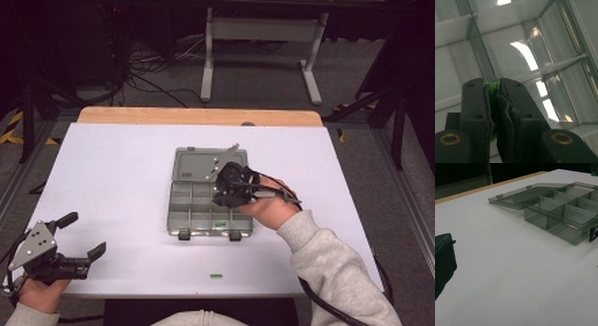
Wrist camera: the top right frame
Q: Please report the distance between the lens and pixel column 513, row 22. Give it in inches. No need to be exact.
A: 8 inches.
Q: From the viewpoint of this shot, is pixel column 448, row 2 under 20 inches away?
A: Yes.
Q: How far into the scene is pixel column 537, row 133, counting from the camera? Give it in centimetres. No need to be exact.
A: 7 centimetres.
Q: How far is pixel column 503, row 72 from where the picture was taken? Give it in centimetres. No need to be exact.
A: 20 centimetres.
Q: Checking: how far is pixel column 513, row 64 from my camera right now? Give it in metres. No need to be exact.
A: 0.21 metres.
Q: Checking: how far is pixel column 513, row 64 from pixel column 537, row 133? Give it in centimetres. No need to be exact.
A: 14 centimetres.
